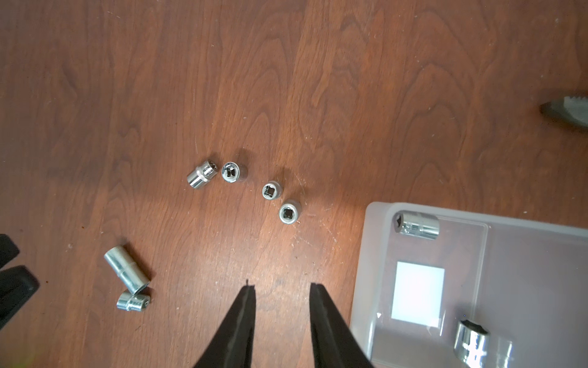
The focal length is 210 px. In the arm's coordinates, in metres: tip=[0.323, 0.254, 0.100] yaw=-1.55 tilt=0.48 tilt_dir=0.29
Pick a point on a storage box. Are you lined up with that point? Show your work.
Storage box: at (524, 270)
Where the gripper would land: (299, 241)
Error right in the image ≈ 0.177 m
Error up in the image ≈ -0.014 m
Image right, in the arm's axes = (cos(yaw), sin(yaw)) = (cos(-1.55), sin(-1.55)) = (0.021, -1.000)
Image up, in the arm's axes = (-sin(yaw), cos(yaw)) = (1.000, 0.021)
Move = error right × image right + error up × image up = 0.177 × (0.021, -1.000) + (-0.014) × (1.000, 0.021) = (-0.010, -0.177) m
Goal = tip + move = (0.323, 0.254) + (-0.010, -0.177) = (0.313, 0.077) m
Length of the move = √((-0.010)² + (-0.177)²) = 0.177 m
Lined up (within 0.02 m)? 0.177 ≥ 0.02, so no
